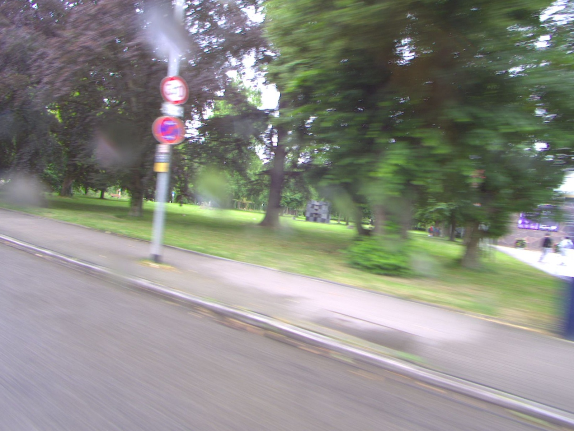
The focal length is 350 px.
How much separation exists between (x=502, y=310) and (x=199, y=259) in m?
7.04

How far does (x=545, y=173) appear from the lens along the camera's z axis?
34.7ft

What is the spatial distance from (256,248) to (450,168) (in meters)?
6.40

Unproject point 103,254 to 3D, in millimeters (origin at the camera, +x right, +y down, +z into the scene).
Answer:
(-4435, 917, 8688)

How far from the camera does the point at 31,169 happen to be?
1874 centimetres

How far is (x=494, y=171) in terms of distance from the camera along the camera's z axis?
33.8 feet

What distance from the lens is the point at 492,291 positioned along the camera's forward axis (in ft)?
26.6

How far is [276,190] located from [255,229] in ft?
11.0

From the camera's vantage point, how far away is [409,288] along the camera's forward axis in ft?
24.7

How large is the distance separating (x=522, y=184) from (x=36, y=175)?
68.4 ft

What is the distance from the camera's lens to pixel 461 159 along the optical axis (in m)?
8.44

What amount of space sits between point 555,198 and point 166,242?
1148 cm

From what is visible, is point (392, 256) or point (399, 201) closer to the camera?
point (392, 256)

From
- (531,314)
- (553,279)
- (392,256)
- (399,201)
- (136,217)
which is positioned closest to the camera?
(531,314)

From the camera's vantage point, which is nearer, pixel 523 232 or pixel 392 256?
pixel 392 256

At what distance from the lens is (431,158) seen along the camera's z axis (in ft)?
29.0

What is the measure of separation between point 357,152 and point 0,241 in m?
10.1

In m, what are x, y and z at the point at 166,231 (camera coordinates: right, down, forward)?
(-4.75, 0.62, 14.14)

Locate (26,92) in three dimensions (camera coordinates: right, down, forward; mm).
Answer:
(-13234, -5997, 18573)

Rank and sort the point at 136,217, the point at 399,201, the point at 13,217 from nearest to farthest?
the point at 399,201, the point at 13,217, the point at 136,217

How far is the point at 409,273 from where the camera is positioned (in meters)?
8.69

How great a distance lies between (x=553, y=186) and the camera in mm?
10508

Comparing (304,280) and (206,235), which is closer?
(304,280)
